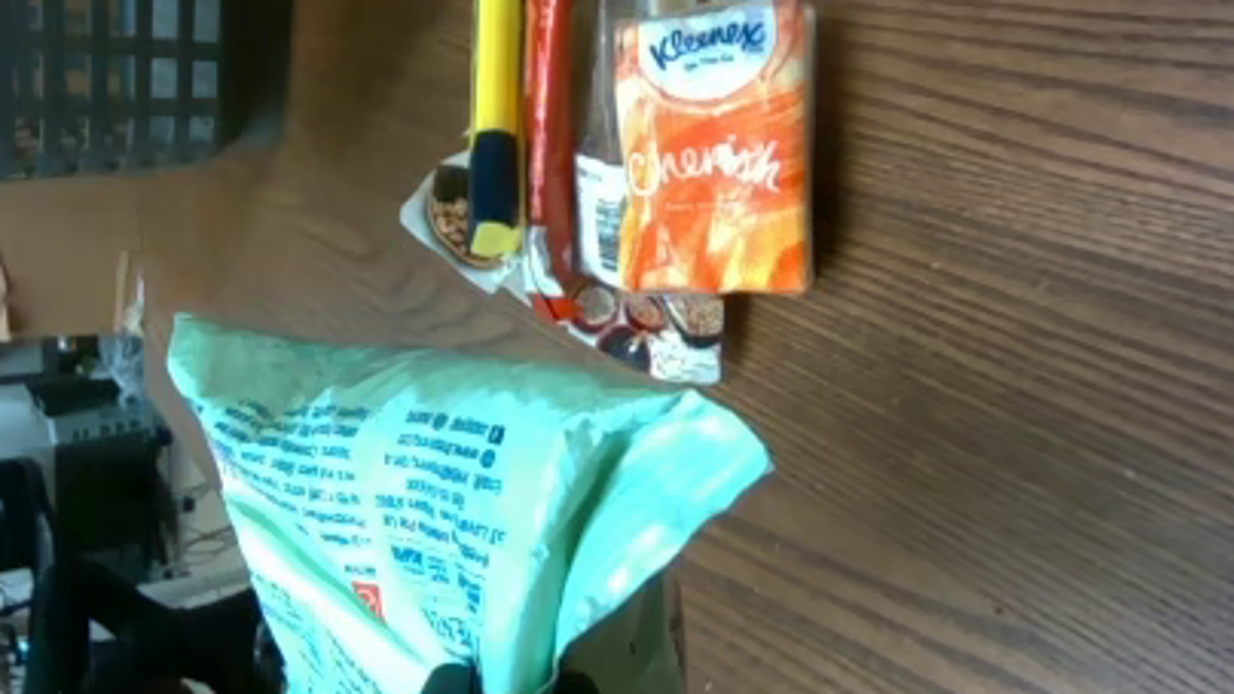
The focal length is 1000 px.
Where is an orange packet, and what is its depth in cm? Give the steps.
Position in the image: (713, 68)
Endpoints: (713, 7), (713, 291)
Size in the image = 291 - 7 = 284 px
Real size ≈ 7.3 cm
Depth = focal length × real size / size in the image = 1000 × 7.3 / 284 = 25.7 cm
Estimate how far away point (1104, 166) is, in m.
0.21
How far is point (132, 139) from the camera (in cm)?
53.1
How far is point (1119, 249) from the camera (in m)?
0.21
